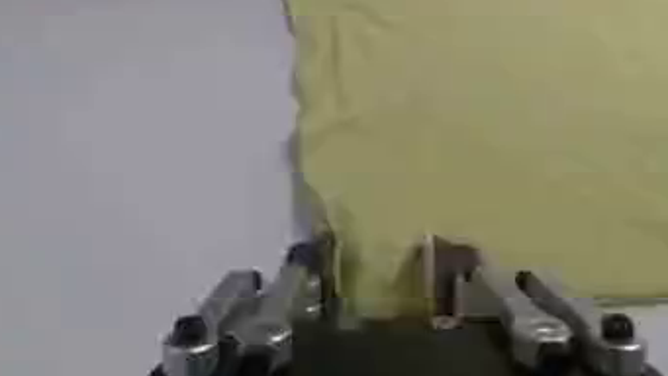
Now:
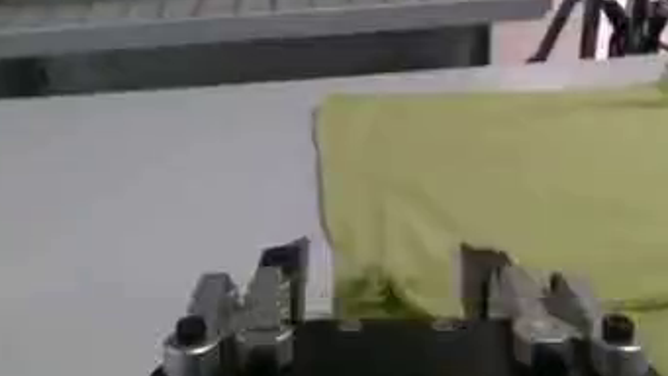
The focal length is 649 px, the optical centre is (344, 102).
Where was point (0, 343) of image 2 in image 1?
[37, 76]
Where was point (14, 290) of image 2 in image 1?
[40, 50]
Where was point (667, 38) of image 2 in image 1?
out of view
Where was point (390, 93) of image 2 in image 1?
out of view
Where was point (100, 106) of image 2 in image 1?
out of view
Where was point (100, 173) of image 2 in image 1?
out of view
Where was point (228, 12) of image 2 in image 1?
out of view
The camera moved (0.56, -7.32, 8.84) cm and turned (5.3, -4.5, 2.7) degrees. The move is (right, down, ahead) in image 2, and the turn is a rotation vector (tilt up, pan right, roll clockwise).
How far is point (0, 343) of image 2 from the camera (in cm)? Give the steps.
Same point in image 1: (37, 76)
Lens distortion: small
Without the rotation = (37, 76) rotated by (-5.3, 4.5, -2.7) degrees = (97, 149)
Shift in y = 149 - 343 = -194 px
Pixels from centre = 149 - 102 = 47 px
Depth = (focal length * move down - pixels from centre * move ahead) / shift = (649 * (-7.32) - 47 * 8.84) / (-194) = (-4750.68 - 415.48) / (-194) = -5166.16 / (-194) = 26.6 cm
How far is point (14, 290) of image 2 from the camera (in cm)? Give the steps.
Same point in image 1: (40, 50)
Lens distortion: small
Without the rotation = (40, 50) rotated by (-5.3, 4.5, -2.7) degrees = (100, 124)
Shift in y = 124 - 290 = -166 px
Pixels from centre = 124 - 102 = 22 px
Depth = (focal length * move down - pixels from centre * move ahead) / shift = (649 * (-7.32) - 22 * 8.84) / (-166) = (-4750.68 - 194.48) / (-166) = -4945.16 / (-166) = 29.8 cm
